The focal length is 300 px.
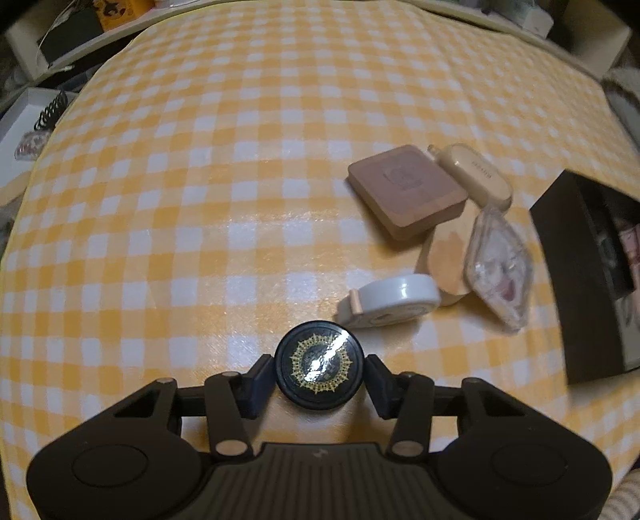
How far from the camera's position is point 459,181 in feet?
0.66

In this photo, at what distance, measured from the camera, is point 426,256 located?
18.5cm

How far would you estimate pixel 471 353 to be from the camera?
0.18 metres

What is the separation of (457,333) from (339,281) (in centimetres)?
8.9

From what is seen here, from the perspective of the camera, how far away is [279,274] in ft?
0.63

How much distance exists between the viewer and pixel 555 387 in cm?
17.6

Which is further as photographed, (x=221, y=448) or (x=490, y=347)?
(x=490, y=347)

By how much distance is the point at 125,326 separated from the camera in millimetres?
168

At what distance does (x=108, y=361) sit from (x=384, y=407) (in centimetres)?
17.5

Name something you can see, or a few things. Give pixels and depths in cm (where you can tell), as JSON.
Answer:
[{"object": "clear faceted case", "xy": [500, 260]}, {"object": "grey-white round case", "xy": [394, 298], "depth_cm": 14.4}, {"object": "square pink compact", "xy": [406, 188], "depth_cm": 19.1}, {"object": "round black compact", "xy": [319, 363], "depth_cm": 14.4}, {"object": "yellow checked cloth", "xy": [199, 200], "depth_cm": 20.0}]

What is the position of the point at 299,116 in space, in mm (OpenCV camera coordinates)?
(-18, -155, 231)

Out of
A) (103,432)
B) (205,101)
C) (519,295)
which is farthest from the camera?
(205,101)

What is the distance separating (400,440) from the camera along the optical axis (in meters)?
0.07

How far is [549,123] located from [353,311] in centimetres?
40.9

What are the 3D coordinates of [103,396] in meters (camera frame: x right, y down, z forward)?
(-0.146, 0.070, 0.153)

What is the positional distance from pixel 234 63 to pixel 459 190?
272 millimetres

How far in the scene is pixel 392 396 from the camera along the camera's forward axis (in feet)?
0.35

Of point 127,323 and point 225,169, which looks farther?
point 225,169
